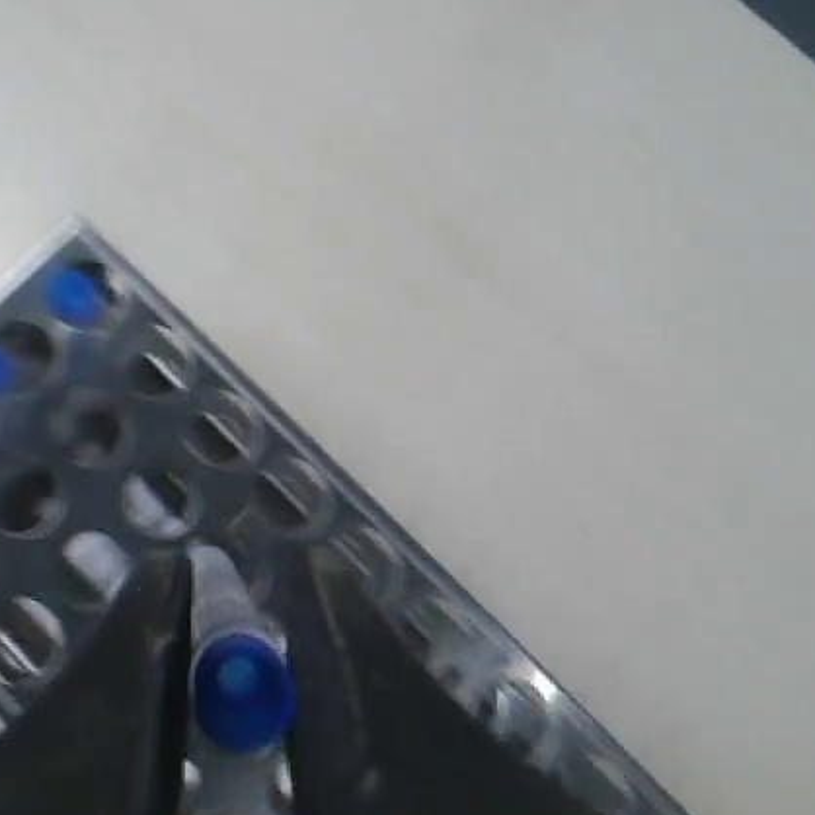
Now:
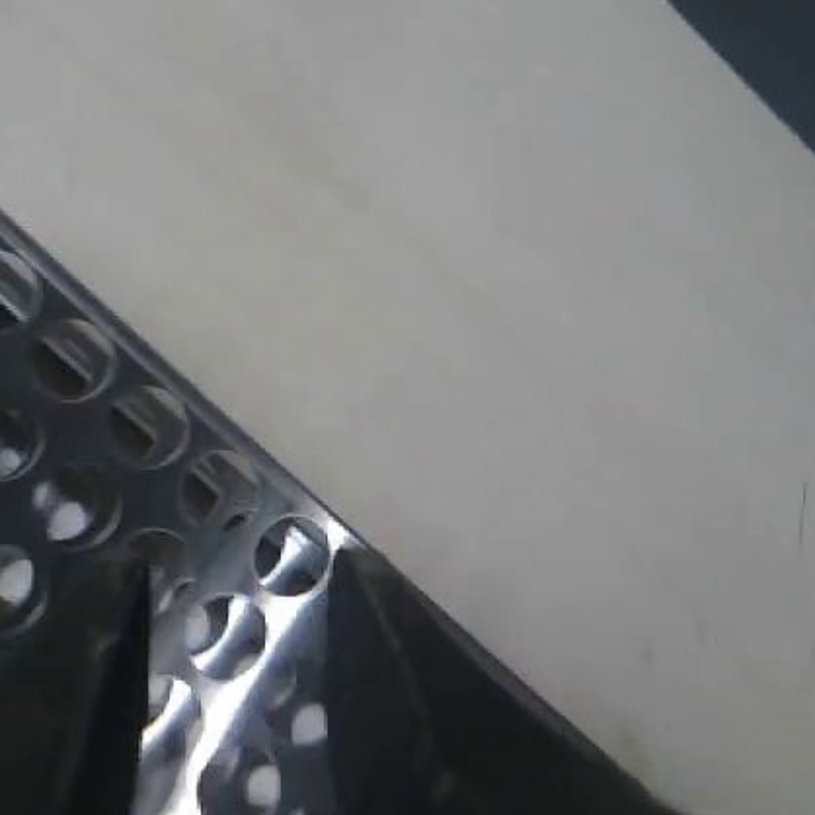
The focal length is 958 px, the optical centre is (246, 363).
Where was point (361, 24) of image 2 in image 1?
[533, 133]
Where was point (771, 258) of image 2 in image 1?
out of view
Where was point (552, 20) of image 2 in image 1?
[739, 123]
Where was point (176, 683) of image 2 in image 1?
hidden
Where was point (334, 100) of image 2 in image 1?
[503, 203]
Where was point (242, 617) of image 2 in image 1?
hidden
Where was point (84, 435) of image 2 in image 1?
[232, 493]
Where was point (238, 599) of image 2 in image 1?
hidden
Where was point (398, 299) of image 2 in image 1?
[567, 393]
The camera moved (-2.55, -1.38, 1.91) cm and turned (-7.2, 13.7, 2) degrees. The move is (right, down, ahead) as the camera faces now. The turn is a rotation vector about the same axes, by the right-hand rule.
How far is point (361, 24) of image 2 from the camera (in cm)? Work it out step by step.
In image 1: (533, 133)
Lens distortion: small
With the camera's turn undone = (533, 133) rotated by (7.2, -13.7, -2) degrees = (292, 7)
Disparity in x = 292 - 361 = -69 px
Pixels from centre = 292 - 246 = 46 px
Depth = (focal length · move right - pixels from centre · move ahead) / disparity = (958 · (-2.55) - 46 · 1.91) / (-69) = (-2442.9 - 87.86) / (-69) = -2530.76 / (-69) = 36.7 cm
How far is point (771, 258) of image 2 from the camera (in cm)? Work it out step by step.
In image 1: out of view, so can't triangulate
Estimated depth ≈ 41.0 cm
